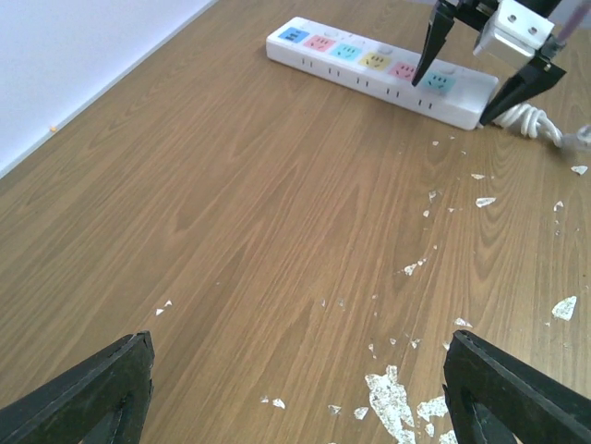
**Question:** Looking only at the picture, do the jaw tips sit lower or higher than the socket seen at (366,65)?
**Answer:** lower

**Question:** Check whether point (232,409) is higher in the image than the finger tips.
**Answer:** no

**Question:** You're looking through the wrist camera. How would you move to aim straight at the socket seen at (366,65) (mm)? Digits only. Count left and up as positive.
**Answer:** (-89, +59)

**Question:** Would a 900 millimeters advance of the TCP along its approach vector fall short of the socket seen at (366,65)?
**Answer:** no

